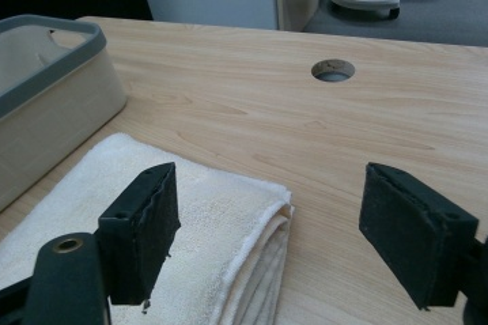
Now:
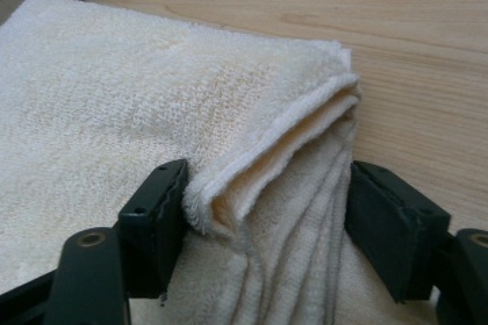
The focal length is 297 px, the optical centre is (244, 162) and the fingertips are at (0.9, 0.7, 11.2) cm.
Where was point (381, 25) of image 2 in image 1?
[310, 171]
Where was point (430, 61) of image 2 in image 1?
[333, 198]
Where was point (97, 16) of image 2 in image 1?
[155, 156]
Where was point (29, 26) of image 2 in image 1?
[113, 155]
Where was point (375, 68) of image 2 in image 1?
[305, 198]
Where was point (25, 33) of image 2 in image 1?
[111, 159]
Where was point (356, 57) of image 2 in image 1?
[295, 190]
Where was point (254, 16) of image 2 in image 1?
[237, 152]
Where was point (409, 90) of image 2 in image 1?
[321, 214]
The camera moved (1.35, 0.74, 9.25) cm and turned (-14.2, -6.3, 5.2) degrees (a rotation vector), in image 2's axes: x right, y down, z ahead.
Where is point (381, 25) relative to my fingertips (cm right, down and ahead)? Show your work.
Same point in image 1: (310, 171)
Lens distortion: small
With the camera's turn undone = (310, 171) rotated by (14.2, 6.3, -5.2) degrees = (345, 87)
Parallax in y = 87 − 25 = 62 px
Pixels from centre = 87 − 162 = -75 px
Depth = (focal length × move down − pixels from centre × move ahead) / parallax = (297 × 0.74 − (-75) × 9.25) / 62 = (219.78 − (-693.75)) / 62 = 913.53 / 62 = 14.7 cm
Right of the camera ≈ 6.9 cm
Down from the camera ≈ -6.9 cm
From the fingertips = (right, down, depth) − fingertips = (6.9, -6.9, 14.7) − (0.9, 0.7, 11.2) = (6.0, -7.6, 3.5) cm
Between the fingers? no
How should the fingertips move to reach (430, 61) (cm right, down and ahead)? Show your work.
Same point in image 1: (333, 198)
Lens distortion: small
With the camera's turn undone = (333, 198) rotated by (14.2, 6.3, -5.2) degrees = (370, 114)
Parallax in x = 370 − 430 = -60 px
Pixels from centre = 370 − 244 = 126 px
Depth = (focal length × move right − pixels from centre × move ahead) / parallax = (297 × 1.35 − 126 × 9.25) / (-60) = (400.95 − 1165.5) / (-60) = -764.55 / (-60) = 12.7 cm
Right of the camera = (x − centre x) × depth / focal length = (430 − 244) × 12.7 / 297 = 8.0 cm
Down from the camera = (y − centre y) × depth / focal length = (61 − 162) × 12.7 / 297 = -4.3 cm
From the fingertips = (right, down, depth) − fingertips = (8.0, -4.3, 12.7) − (0.9, 0.7, 11.2) = (7.1, -5.0, 1.5) cm
Between the fingers? no
